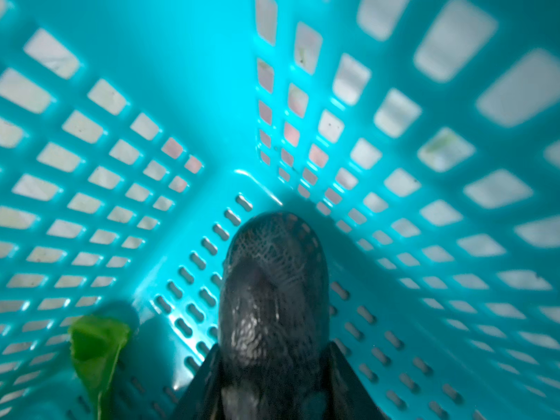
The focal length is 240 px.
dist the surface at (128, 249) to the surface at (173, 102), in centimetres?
Approx. 6.4 cm
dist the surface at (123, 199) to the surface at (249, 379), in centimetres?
Approx. 7.3 cm
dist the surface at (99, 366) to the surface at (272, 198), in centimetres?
Approx. 11.5 cm
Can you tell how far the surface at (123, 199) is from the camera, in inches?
Approx. 3.4 in
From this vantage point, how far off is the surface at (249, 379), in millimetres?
Approx. 62 mm
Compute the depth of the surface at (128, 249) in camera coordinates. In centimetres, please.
Approx. 10.3 cm
